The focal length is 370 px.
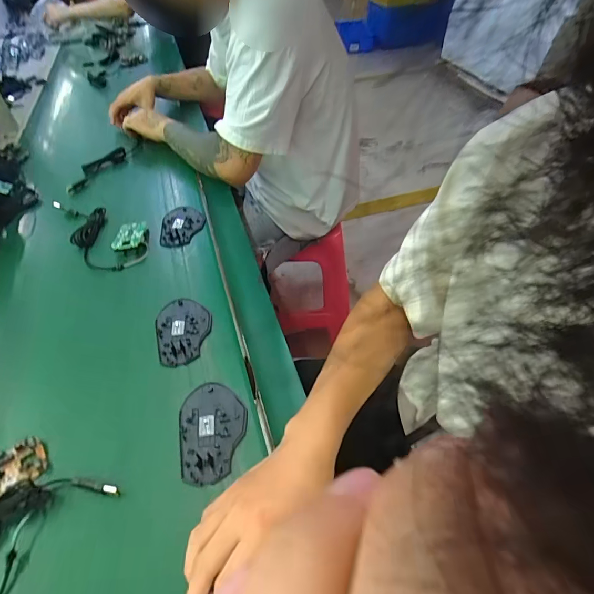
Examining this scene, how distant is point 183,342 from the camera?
49.1 cm

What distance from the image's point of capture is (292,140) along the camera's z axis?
829 millimetres

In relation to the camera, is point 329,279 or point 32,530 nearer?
point 32,530

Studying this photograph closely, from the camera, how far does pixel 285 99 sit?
67.7 cm

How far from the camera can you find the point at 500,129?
0.295 m

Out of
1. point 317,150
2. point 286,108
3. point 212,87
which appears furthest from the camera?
point 212,87

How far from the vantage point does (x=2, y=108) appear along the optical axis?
3.457 feet

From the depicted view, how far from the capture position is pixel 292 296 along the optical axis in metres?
1.627

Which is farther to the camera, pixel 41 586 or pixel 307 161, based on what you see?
pixel 307 161

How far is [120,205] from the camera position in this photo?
822mm

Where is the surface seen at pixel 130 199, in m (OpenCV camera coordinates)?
(-0.370, -0.216, 0.824)

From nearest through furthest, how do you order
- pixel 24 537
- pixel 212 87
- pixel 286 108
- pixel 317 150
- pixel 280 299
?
pixel 24 537
pixel 286 108
pixel 317 150
pixel 212 87
pixel 280 299

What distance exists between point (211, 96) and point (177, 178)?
503 mm

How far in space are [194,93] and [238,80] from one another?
22.42 inches

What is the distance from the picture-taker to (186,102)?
1.159m

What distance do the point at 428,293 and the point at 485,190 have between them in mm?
112

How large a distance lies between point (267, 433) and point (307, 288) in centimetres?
125.4

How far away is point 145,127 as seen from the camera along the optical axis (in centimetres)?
87.5

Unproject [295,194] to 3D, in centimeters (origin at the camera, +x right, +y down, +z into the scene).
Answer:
(-0.4, -27.8, 100.6)

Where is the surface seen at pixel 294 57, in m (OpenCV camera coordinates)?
(-0.005, -0.428, 0.665)

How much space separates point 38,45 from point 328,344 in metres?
2.111

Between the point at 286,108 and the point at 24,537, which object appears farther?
the point at 286,108

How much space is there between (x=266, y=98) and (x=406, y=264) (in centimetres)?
45.1
